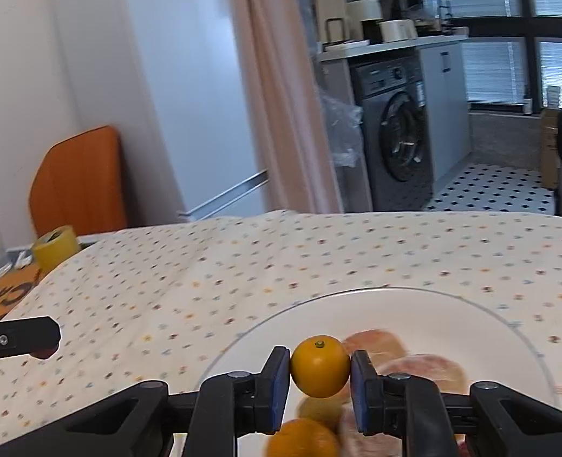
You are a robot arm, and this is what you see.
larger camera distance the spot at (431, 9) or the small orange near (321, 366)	The spot at (431, 9).
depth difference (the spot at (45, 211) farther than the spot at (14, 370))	34 in.
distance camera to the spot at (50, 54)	46 in.
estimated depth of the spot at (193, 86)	41 in.
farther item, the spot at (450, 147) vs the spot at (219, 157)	The spot at (450, 147).
